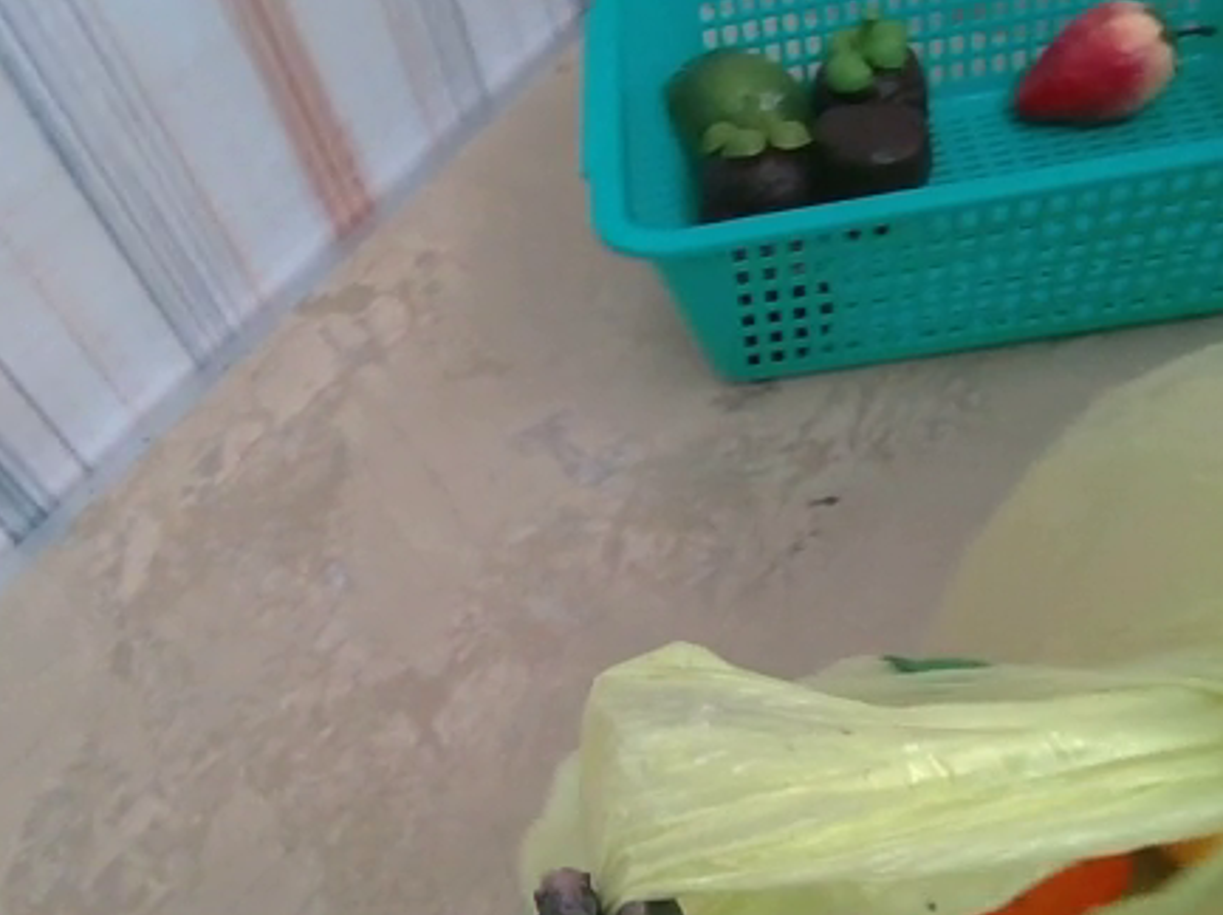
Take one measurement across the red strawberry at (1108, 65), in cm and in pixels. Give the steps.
True span ~ 5.4 cm
Opposite edges: (1065, 29), (1149, 101)
Apparent span = sqrt((1149 - 1065)**2 + (101 - 29)**2) = 111 px
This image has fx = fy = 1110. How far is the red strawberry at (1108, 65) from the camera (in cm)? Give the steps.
Distance from the camera = focal length * true span / apparent span = 1110 * 5.4 / 111 = 54.0 cm
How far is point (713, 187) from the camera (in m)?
0.517
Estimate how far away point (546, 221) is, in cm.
61.2
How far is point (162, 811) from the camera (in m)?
0.418
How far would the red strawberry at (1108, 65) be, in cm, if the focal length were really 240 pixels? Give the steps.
Distance from the camera = focal length * true span / apparent span = 240 * 5.4 / 111 = 11.7 cm
